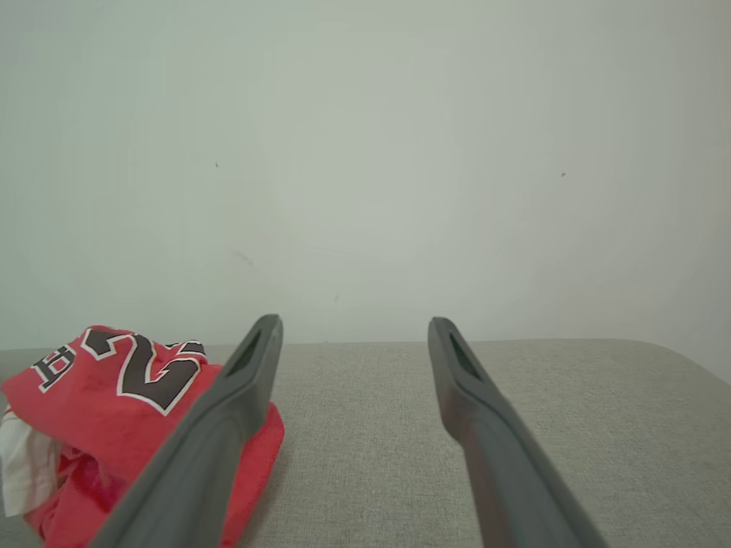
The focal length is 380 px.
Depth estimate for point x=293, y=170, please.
~623 millimetres
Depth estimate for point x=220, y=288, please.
~684 millimetres
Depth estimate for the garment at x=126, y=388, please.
~207 millimetres
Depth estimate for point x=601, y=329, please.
~644 millimetres
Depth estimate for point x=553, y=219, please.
~607 millimetres
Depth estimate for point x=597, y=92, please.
~559 millimetres
